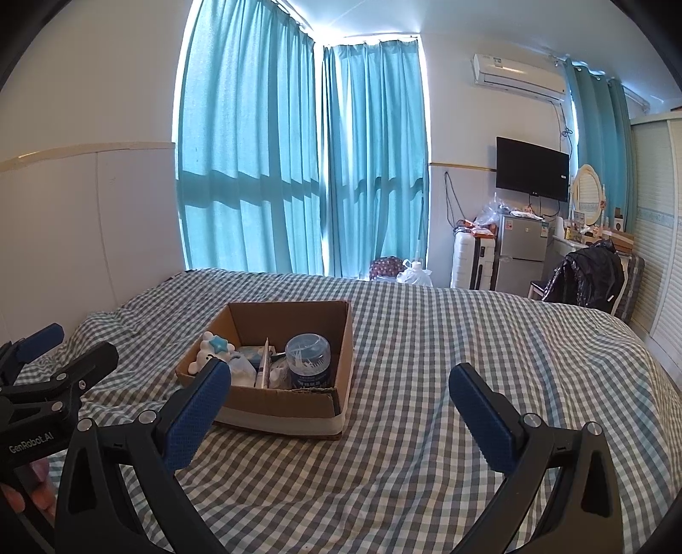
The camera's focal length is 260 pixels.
the point at 161,440 camera depth	0.055 meters
the point at 283,108 camera distance	1.411 meters
depth at the point at 375,455	0.278 meters
the point at 534,116 ↔ the point at 215,494 distance	2.787 meters
